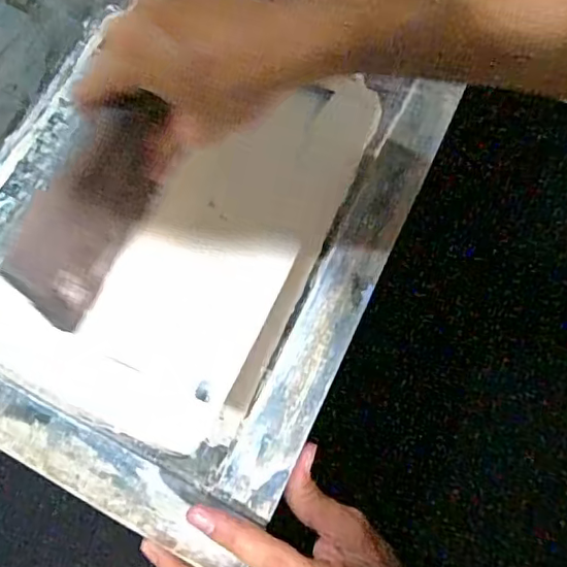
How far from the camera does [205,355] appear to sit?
15.85 inches

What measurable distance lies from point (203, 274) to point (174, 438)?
0.12 metres

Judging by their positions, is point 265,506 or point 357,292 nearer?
point 265,506

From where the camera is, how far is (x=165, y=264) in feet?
1.37

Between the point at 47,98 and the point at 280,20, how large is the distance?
0.24m

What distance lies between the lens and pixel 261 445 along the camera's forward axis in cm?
35.1

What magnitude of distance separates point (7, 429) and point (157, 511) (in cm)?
10.2

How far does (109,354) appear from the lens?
393 mm

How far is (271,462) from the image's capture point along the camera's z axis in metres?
0.35

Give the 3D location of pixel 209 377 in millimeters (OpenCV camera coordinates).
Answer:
(-51, 63, 396)

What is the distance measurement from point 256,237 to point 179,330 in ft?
0.28

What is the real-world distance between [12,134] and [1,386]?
0.21m

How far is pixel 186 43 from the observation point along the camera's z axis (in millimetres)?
305

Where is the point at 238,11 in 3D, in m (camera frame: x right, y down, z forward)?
(-0.024, -0.140, 0.303)

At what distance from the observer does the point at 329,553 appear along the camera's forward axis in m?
0.35

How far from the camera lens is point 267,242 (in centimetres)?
43.0

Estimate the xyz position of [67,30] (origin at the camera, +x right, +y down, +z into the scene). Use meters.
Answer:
(-0.183, -0.214, 0.477)

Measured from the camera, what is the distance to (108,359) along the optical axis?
0.39 meters

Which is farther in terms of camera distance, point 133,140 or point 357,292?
point 357,292

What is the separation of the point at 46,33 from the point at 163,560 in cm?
41.5
